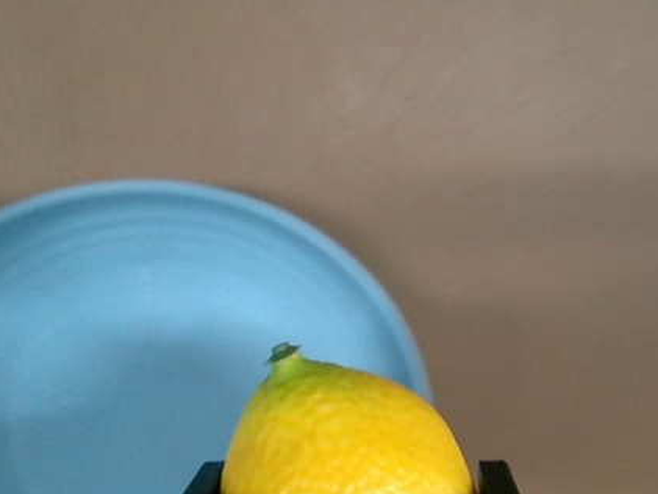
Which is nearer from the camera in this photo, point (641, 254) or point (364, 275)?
point (364, 275)

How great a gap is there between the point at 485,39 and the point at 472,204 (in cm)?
6.5

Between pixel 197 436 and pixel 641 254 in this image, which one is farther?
pixel 641 254

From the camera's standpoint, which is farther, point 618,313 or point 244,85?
point 618,313

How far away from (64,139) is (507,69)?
0.167 metres

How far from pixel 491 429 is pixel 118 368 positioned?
6.17 inches

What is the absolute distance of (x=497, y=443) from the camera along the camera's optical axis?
0.862 ft

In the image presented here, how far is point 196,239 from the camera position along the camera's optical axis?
0.225 meters

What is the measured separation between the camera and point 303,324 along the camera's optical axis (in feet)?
0.777

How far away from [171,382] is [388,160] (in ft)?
0.386

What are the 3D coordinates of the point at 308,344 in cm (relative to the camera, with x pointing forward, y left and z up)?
(23.8, 0.7, -3.8)

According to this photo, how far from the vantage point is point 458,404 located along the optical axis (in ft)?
0.844

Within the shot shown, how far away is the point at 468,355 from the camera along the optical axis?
255 millimetres

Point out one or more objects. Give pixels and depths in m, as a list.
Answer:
- lemon [346,485]: 0.125 m
- blue plate [80,338]: 0.225 m

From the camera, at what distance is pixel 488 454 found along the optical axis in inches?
10.35

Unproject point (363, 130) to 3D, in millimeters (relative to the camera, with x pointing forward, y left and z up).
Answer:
(235, -14, 45)

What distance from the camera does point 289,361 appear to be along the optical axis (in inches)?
6.17

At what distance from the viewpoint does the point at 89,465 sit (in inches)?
9.06
